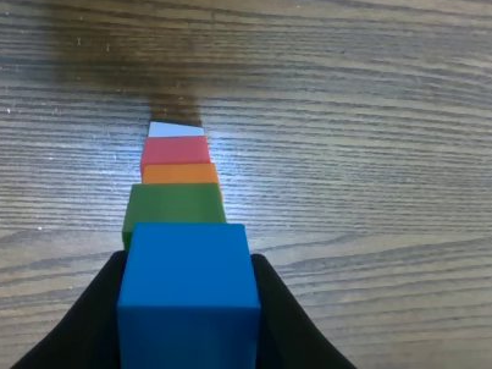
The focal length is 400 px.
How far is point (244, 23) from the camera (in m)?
0.178
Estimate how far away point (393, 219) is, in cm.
21.7
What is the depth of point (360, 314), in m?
0.241
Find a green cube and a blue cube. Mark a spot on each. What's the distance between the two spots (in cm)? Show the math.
Green cube: pixel (161, 203), depth ~ 11.7 cm
Blue cube: pixel (189, 307), depth ~ 7.3 cm
Offset across the image ~ 1.6 cm
Depth offset = 11.7 - 7.3 = 4.4 cm
Distance = sqrt(offset across the image**2 + depth offset**2) = sqrt(1.6**2 + 4.4**2) = 4.7 cm
